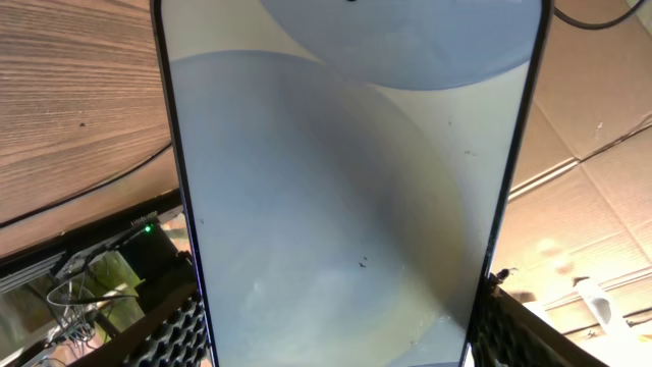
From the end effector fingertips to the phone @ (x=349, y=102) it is two inches.
